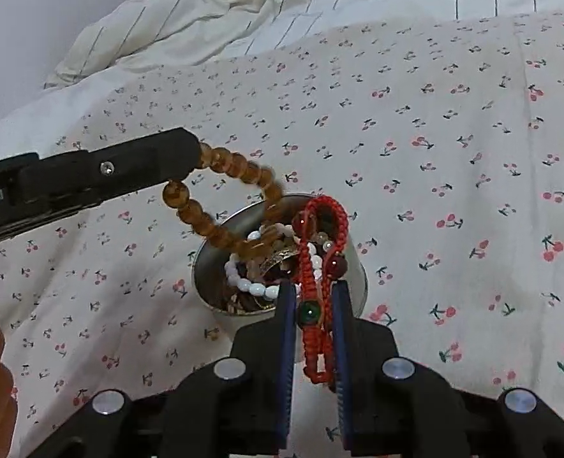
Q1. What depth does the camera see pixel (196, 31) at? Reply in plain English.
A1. Roughly 27.3 in from the viewpoint.

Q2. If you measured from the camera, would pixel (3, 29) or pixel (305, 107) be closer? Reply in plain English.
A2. The closer one is pixel (305, 107).

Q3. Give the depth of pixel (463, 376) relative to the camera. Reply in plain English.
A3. Around 6.2 in.

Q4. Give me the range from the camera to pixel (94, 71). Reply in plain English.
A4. It's 26.3 in away.

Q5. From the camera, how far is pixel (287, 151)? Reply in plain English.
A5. I'd estimate 13.8 in.

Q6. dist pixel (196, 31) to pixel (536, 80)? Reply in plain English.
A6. ~25.1 in

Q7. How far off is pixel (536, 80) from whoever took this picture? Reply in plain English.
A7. Approximately 10.3 in.

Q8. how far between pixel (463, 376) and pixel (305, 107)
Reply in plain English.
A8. That's roughly 12.4 in.

